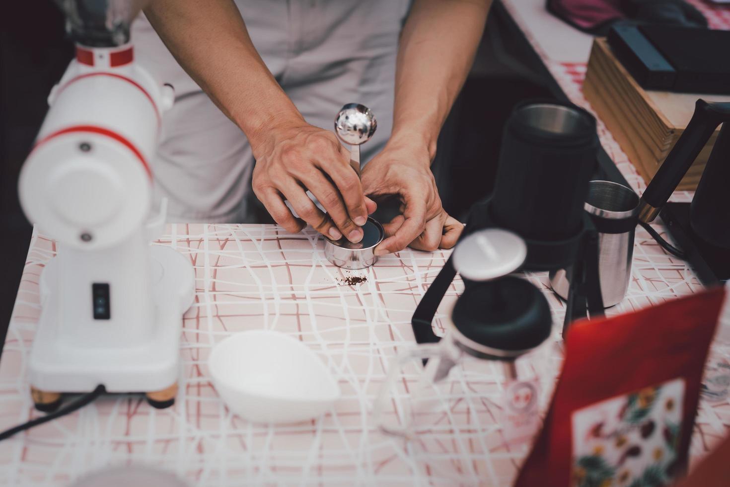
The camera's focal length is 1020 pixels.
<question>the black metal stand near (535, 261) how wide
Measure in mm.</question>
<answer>152 millimeters</answer>
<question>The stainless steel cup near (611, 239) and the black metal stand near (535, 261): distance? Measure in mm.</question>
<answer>172 millimeters</answer>
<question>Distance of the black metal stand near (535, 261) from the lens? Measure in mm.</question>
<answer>843 millimeters</answer>
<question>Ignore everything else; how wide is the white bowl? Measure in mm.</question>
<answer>81 millimeters</answer>
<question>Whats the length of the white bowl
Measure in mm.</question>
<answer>116 millimeters</answer>
